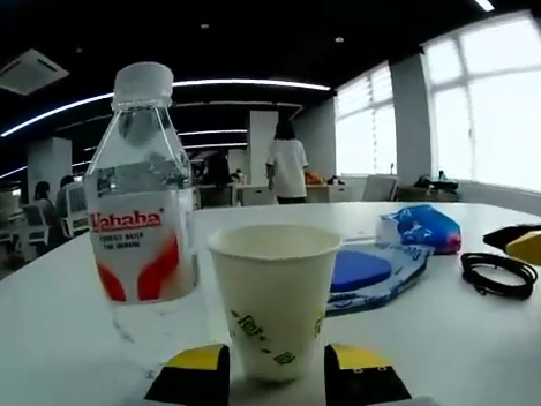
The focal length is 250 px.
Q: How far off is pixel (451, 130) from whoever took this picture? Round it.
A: 7 ft
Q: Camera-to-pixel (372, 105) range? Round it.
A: 11 ft
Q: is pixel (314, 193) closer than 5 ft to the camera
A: No
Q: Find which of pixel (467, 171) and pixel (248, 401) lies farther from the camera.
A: Pixel (467, 171)
